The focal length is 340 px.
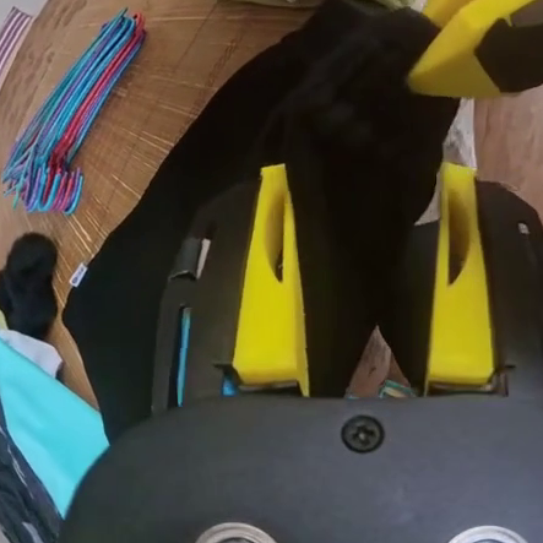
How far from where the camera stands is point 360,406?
0.059m

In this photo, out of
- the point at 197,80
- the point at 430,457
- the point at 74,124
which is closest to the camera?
the point at 430,457

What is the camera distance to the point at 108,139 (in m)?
0.529

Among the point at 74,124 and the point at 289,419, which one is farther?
the point at 74,124

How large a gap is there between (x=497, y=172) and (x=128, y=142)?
758mm

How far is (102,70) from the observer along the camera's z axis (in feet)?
1.647

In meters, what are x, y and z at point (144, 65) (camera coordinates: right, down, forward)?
(-0.236, -0.319, 0.508)

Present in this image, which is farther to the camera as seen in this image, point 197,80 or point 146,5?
point 146,5

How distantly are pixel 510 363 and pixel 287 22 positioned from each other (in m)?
0.410

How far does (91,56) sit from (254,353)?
1.992 ft

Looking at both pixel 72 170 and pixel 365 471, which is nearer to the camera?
pixel 365 471

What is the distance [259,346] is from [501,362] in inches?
2.01

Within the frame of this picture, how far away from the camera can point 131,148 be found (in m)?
0.477

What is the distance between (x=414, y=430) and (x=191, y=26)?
576mm

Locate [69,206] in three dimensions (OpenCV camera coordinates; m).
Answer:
(-0.351, -0.084, 0.556)

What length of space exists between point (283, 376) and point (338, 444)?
2.1cm

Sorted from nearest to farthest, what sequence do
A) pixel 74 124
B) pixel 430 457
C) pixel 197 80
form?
pixel 430 457 → pixel 197 80 → pixel 74 124

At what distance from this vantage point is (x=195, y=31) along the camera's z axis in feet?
1.436

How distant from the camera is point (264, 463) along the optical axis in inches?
2.24

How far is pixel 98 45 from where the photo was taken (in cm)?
46.8

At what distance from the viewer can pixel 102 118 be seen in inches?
22.12

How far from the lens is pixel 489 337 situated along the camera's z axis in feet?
0.212

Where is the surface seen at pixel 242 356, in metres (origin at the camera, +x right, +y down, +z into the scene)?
(-0.007, 0.018, 0.078)
